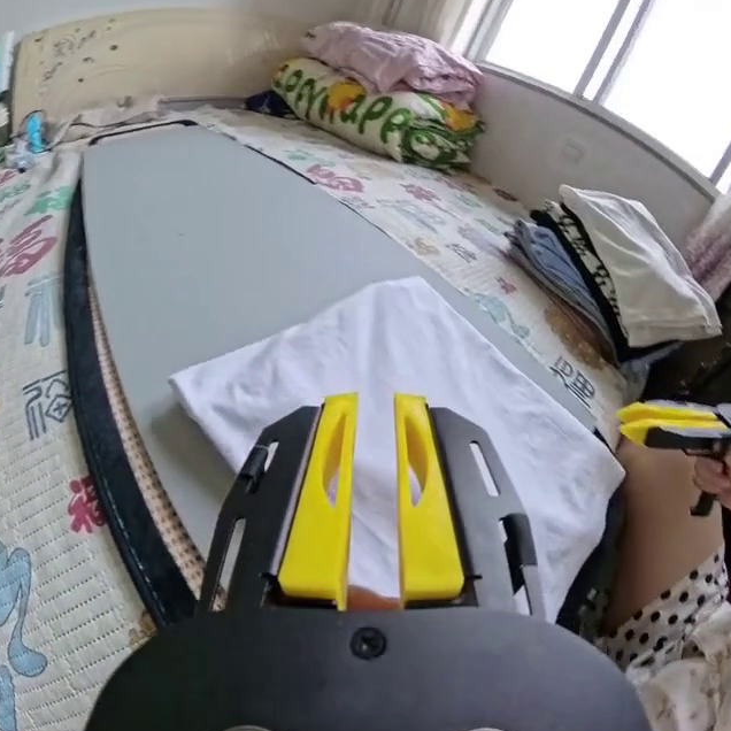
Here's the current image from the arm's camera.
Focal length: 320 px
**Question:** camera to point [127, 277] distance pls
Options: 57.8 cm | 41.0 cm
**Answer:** 57.8 cm

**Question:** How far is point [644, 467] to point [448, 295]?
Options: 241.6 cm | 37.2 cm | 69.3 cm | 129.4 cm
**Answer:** 69.3 cm

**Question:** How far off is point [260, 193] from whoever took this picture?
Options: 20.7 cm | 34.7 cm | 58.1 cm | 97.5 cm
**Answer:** 97.5 cm

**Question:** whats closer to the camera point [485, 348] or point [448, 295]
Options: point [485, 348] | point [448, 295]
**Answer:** point [485, 348]

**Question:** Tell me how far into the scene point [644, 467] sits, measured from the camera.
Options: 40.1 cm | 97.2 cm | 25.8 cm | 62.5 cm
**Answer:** 62.5 cm

